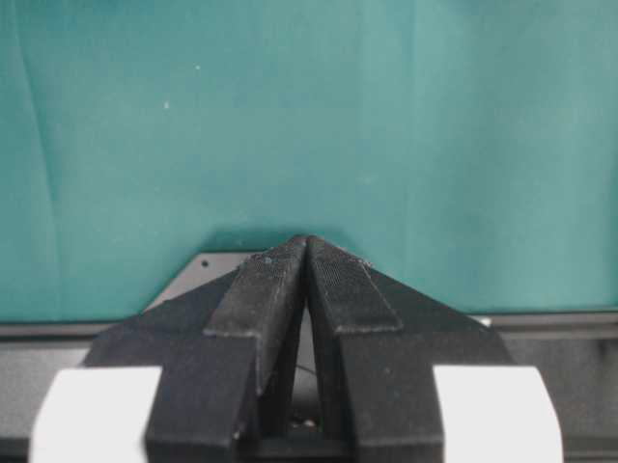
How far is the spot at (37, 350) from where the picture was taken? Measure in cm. I'd say 44.9 centimeters.
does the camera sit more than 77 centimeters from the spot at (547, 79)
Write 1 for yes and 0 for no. 0
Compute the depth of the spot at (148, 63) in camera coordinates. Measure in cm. It's 39.3 centimeters away.
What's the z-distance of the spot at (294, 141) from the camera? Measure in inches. Close to 16.1 inches.
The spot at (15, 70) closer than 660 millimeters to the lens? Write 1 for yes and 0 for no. 1
